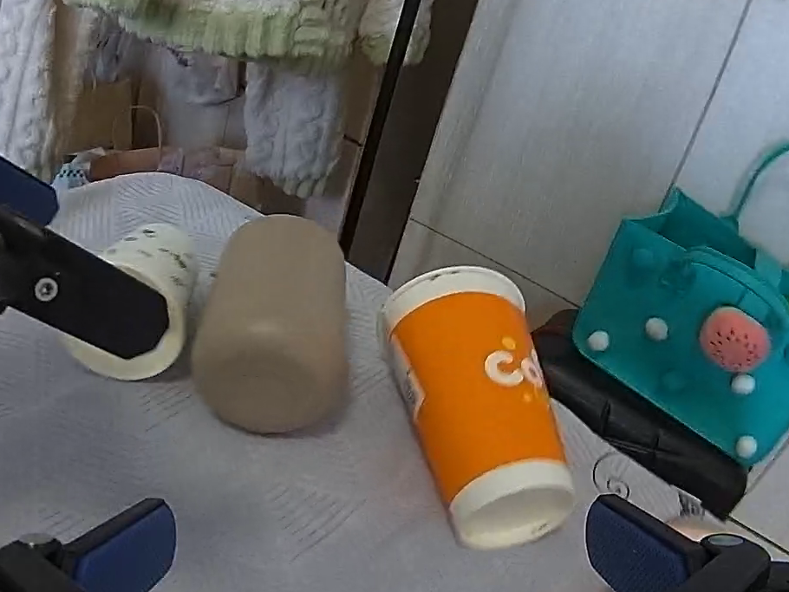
I want the one farther from the camera, the teal bag or the cup @ (x=456, y=329).
=> teal bag
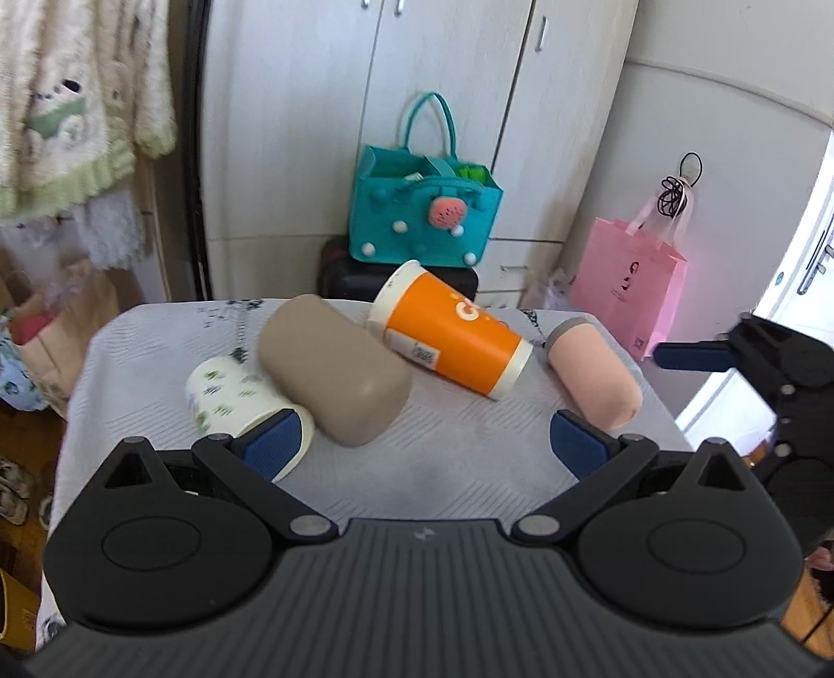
I want the one farther from the camera, the pink bag or the orange cup.
=> pink bag
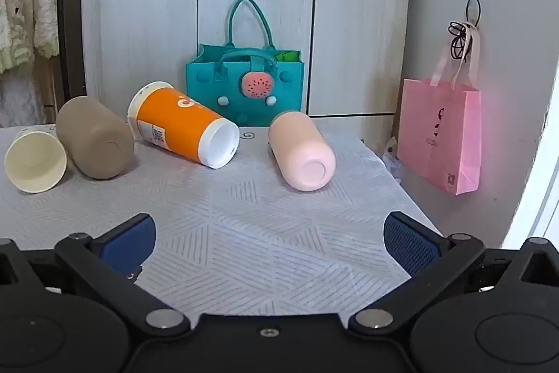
I want the one farther from the camera, the orange paper cup @ (x=167, y=118) or the white paper cup @ (x=34, y=159).
=> orange paper cup
